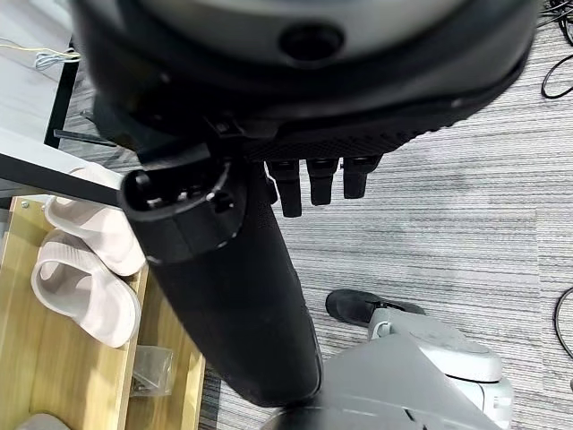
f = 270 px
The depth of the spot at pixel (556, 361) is 18.1 in.
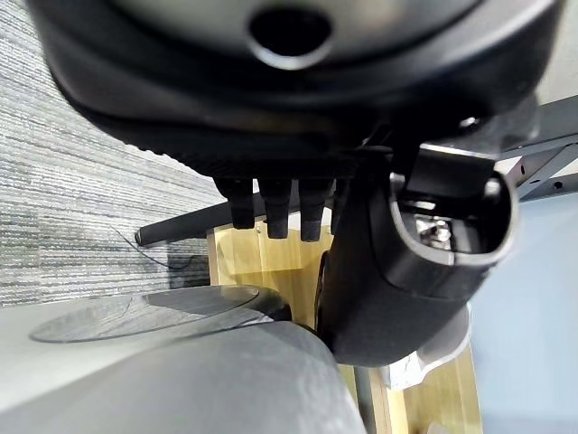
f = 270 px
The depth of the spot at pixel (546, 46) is 1.7 in.
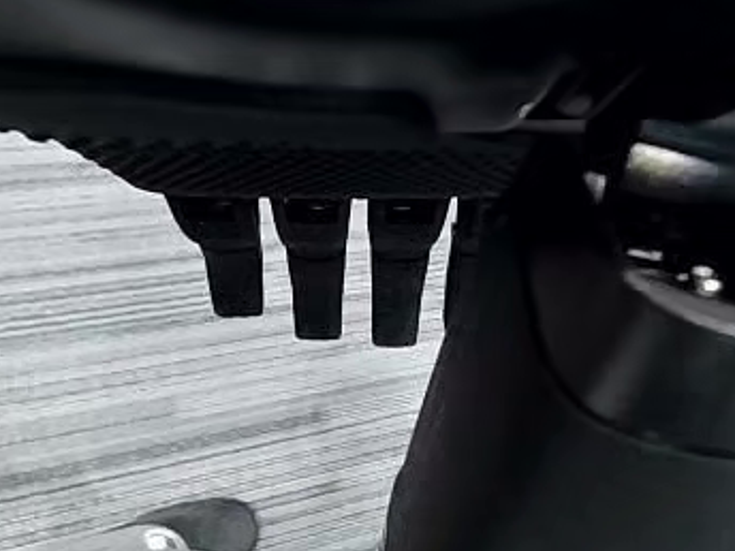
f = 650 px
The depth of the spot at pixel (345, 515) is 22.5 in.
